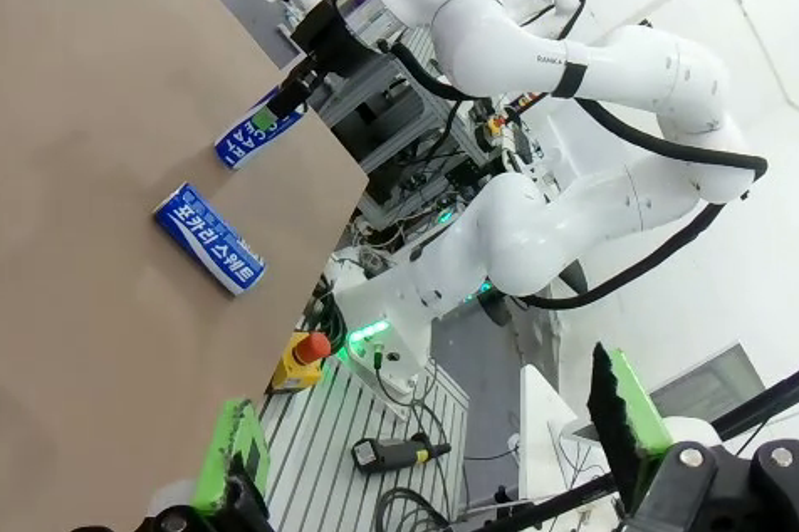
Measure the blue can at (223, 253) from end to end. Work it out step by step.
Actual size ~ 13.3 cm
Opposite edges: (167, 198), (254, 284)
Size in pixels = sqrt((254 - 167)**2 + (284 - 198)**2) = 122 px
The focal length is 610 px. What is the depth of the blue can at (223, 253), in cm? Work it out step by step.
Depth = focal length * actual size / size in pixels = 610 * 13.3 / 122 = 66.5 cm
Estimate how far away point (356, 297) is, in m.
1.037
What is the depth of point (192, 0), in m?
0.932
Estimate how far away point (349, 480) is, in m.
0.862
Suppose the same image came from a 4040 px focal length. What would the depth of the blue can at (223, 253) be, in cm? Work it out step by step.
Depth = focal length * actual size / size in pixels = 4040 * 13.3 / 122 = 440.4 cm
